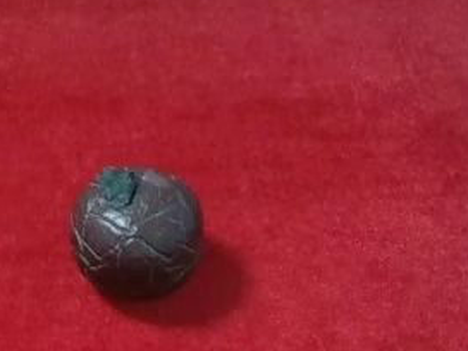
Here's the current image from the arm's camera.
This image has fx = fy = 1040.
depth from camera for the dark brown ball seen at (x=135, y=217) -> It's roughly 437 millimetres from the lens.
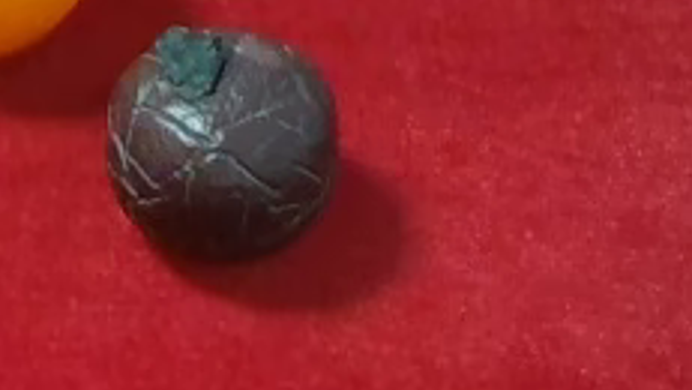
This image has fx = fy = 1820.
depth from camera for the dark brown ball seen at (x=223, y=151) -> It's roughly 435 millimetres from the lens.
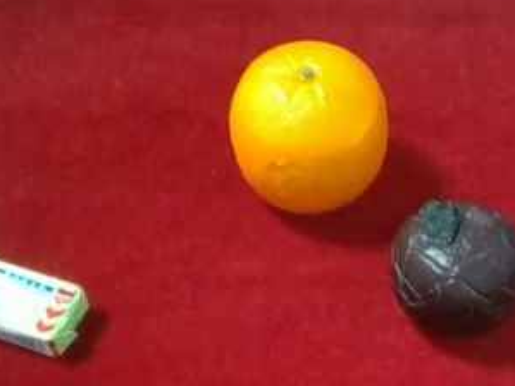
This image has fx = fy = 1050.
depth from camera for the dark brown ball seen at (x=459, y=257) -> It's roughly 433 millimetres from the lens.
